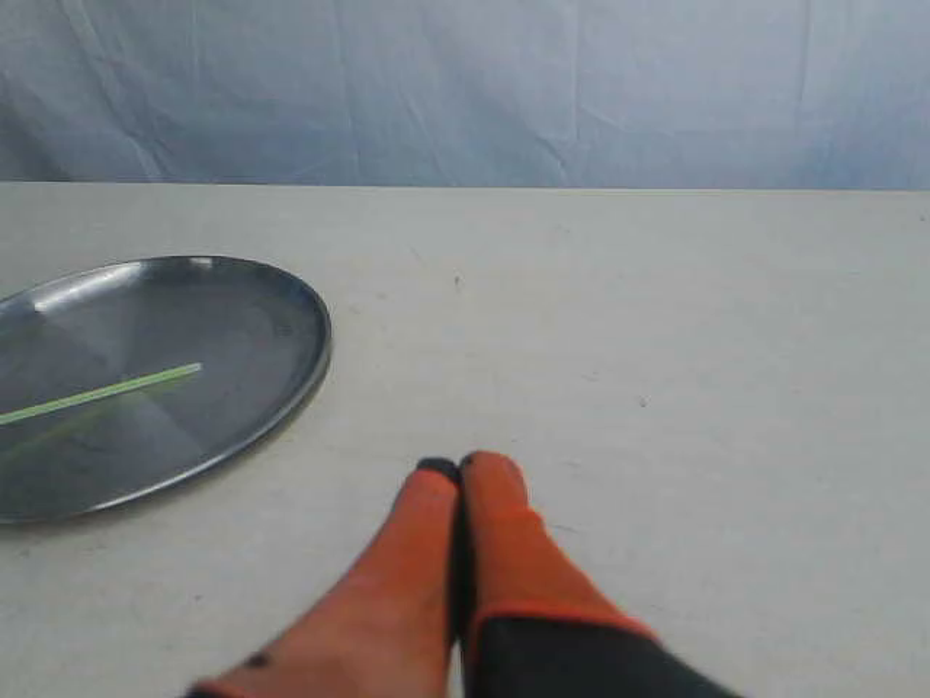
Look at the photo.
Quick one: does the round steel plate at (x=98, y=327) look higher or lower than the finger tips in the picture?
Higher.
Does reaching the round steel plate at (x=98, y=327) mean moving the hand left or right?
Left.
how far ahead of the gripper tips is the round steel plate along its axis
Approximately 35.7 cm.
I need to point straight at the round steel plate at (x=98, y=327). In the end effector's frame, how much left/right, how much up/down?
Left 24.2 cm and down 10.5 cm.
